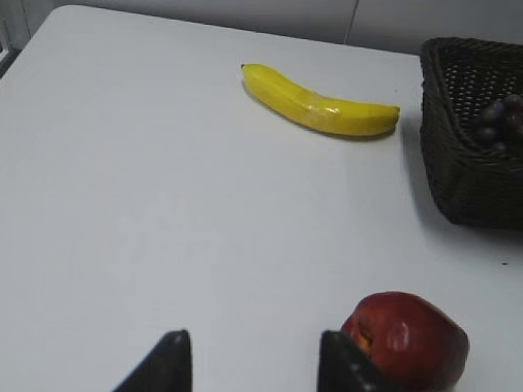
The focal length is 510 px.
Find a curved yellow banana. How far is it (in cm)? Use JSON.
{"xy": [318, 100], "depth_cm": 51.0}
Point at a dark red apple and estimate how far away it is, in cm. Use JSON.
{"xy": [407, 339], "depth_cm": 30.0}
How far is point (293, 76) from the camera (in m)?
0.584
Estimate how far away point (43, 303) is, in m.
0.372
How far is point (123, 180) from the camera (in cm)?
45.6
